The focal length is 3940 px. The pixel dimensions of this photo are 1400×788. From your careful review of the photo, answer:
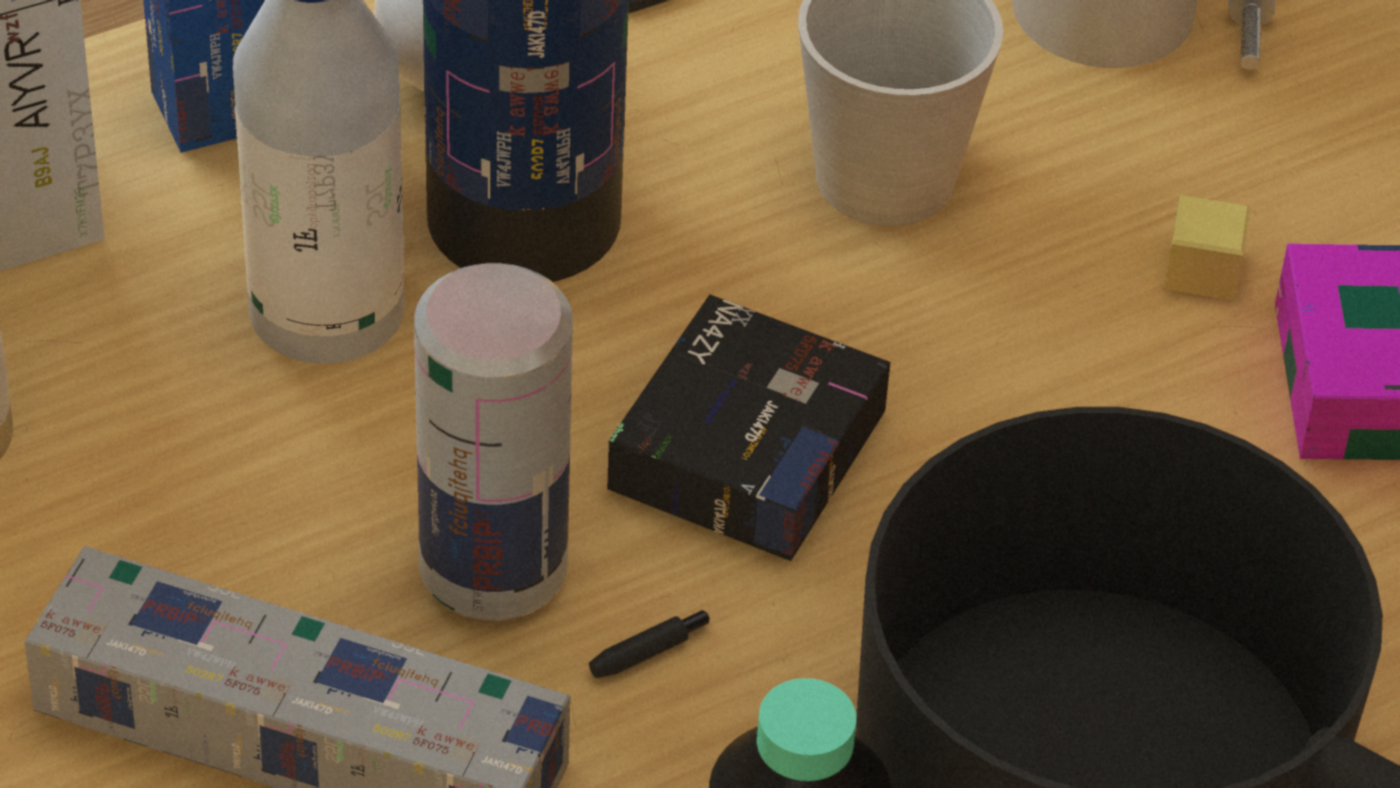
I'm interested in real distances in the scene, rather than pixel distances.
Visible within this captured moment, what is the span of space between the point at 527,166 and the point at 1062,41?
261mm

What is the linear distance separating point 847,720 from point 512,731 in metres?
0.149

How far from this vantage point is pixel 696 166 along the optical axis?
61.41 inches

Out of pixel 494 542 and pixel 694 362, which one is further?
pixel 694 362

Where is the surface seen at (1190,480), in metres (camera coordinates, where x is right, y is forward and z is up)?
(0.170, 1.362, -0.030)

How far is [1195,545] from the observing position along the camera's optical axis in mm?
1382

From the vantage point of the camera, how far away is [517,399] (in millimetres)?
1310

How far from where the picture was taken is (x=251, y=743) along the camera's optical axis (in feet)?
4.359

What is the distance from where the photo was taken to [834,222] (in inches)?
60.68

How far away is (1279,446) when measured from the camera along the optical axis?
1469 millimetres

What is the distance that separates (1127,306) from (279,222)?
330 millimetres

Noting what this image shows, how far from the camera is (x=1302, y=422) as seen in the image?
1.460 meters

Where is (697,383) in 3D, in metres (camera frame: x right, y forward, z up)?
(-0.001, 1.440, 0.004)

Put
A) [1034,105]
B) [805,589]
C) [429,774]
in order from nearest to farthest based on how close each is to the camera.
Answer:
1. [429,774]
2. [805,589]
3. [1034,105]

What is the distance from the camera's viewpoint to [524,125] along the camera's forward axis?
145.0cm

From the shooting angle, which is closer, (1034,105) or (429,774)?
(429,774)

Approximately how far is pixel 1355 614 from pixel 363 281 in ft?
1.272
